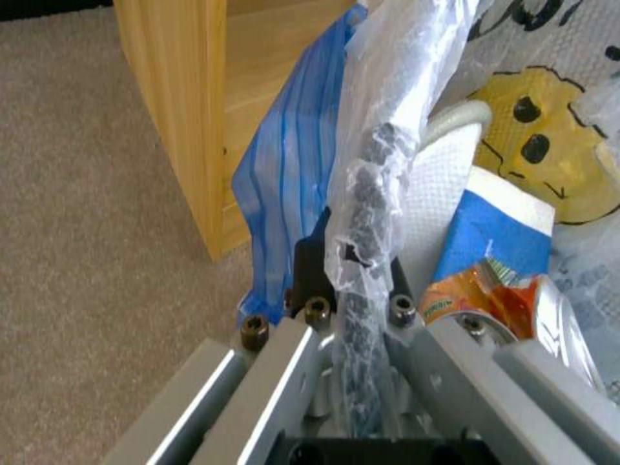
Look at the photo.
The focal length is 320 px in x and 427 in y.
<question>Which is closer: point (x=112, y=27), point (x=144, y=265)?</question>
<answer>point (x=144, y=265)</answer>
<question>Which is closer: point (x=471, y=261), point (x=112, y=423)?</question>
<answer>point (x=471, y=261)</answer>
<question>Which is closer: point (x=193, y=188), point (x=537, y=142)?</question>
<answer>point (x=537, y=142)</answer>
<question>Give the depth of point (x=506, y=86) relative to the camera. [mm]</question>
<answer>about 176 millimeters</answer>
